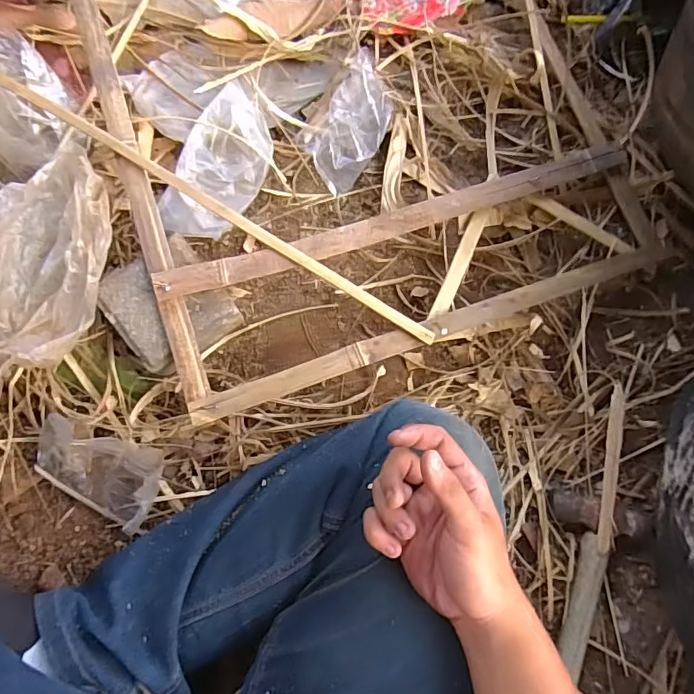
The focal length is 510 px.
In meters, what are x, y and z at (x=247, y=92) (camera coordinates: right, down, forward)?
(-0.106, -0.270, 0.544)

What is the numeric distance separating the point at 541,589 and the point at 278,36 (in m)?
0.653

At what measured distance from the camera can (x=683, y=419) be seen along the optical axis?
49.8 cm

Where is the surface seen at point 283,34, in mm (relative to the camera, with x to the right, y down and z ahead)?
(-71, -351, 576)

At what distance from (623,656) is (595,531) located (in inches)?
4.94

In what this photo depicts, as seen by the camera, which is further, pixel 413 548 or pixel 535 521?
pixel 535 521

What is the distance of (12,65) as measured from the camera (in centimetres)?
50.2

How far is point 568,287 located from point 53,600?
1.858 feet

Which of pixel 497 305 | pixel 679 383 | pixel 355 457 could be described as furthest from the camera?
pixel 679 383

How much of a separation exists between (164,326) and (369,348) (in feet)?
0.615

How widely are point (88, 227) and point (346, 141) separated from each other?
10.78 inches

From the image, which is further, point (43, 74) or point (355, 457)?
point (43, 74)

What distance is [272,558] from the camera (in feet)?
1.307

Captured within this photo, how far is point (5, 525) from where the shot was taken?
0.499 meters

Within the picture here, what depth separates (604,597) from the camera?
0.518 meters

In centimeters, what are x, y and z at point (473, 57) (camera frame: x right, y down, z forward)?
(14.2, -32.6, 57.6)

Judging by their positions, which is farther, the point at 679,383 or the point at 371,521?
the point at 679,383

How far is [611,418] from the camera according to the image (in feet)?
1.708

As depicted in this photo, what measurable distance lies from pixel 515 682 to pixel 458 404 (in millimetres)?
259

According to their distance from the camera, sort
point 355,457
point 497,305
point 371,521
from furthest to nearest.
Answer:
point 497,305 → point 355,457 → point 371,521

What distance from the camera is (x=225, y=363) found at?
0.530m

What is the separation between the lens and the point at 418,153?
56.7cm

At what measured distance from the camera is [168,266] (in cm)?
47.3
